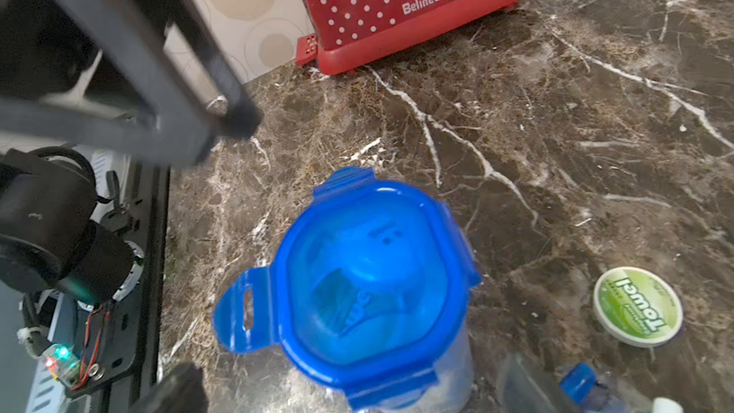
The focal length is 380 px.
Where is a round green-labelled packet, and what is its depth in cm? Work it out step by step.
Pixel: (635, 301)
Opposite edges: (610, 333), (663, 280)
Apparent size = sqrt((663 - 610)^2 + (333 - 280)^2) = 75 px
True size ≈ 4.8 cm
Depth = focal length * true size / apparent size = 380 * 4.8 / 75 = 24.3 cm
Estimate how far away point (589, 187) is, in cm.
30.4
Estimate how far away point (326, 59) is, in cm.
47.2
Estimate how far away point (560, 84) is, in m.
0.38
